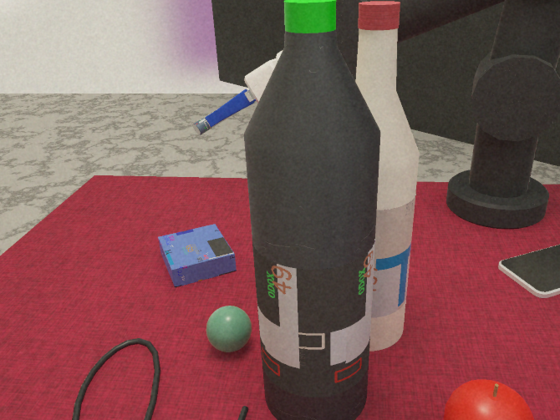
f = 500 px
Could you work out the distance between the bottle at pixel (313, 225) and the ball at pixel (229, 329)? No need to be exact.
approximately 190 mm
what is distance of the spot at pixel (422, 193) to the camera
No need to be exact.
approximately 762 mm
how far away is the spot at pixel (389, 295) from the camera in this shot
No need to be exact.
approximately 441 mm
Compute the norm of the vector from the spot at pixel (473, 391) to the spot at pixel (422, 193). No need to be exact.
approximately 448 mm
